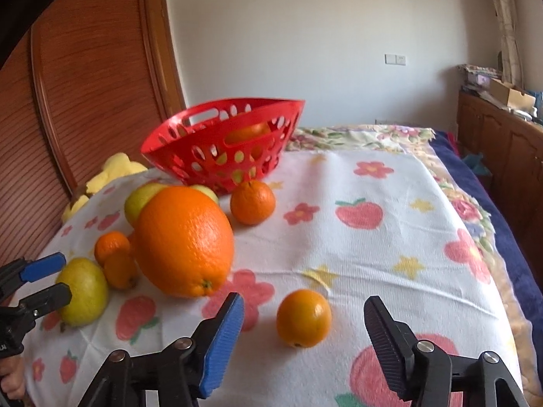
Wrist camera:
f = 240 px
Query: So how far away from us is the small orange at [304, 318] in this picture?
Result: 125 millimetres
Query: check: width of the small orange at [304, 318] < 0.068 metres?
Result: yep
